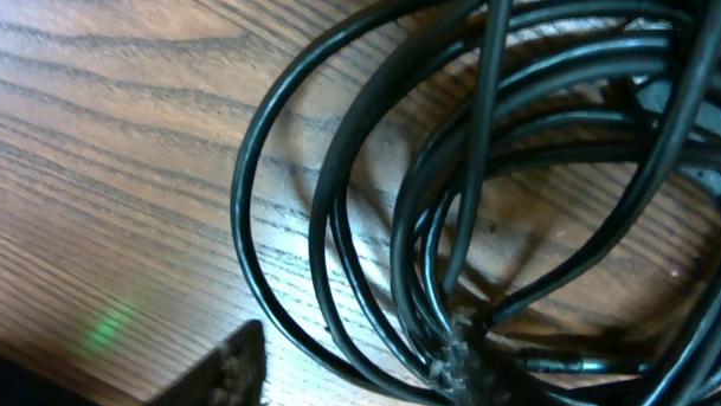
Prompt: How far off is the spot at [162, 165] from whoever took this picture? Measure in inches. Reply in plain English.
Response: The camera sees the spot at [162, 165] at a depth of 4.9 in.

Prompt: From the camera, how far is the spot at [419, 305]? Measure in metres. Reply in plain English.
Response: Seen from the camera, the spot at [419, 305] lies at a depth of 0.113 m.

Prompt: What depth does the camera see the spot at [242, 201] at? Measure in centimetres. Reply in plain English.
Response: The depth of the spot at [242, 201] is 11.1 cm.

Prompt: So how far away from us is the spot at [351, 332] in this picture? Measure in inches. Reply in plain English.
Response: The camera sees the spot at [351, 332] at a depth of 5.5 in.

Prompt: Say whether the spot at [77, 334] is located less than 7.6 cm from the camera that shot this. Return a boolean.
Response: false

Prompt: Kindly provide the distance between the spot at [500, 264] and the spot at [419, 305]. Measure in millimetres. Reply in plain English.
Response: The segment joining the spot at [500, 264] and the spot at [419, 305] has a length of 27 mm.

